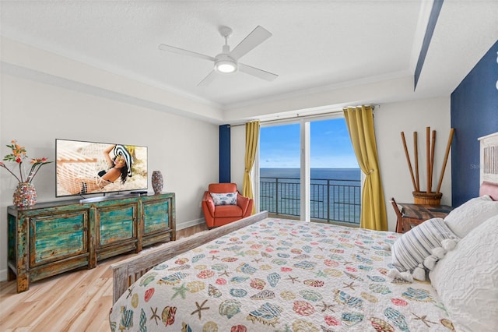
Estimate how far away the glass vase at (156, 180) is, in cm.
373.0
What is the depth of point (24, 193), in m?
2.443
